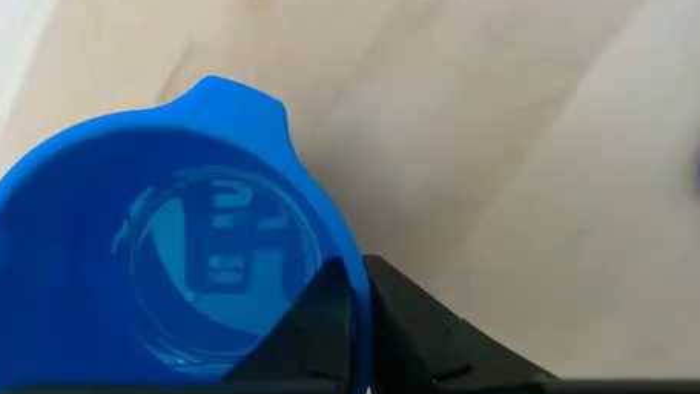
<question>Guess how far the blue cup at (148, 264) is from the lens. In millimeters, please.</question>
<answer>Around 126 millimeters</answer>
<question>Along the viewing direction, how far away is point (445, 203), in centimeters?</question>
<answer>Around 12.7 centimeters</answer>
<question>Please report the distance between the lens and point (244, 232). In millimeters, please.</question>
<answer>Around 126 millimeters</answer>
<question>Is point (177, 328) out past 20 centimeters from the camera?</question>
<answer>No</answer>
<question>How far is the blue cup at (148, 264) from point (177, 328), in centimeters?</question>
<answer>Around 1.8 centimeters</answer>
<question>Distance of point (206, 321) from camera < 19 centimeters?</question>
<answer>Yes</answer>
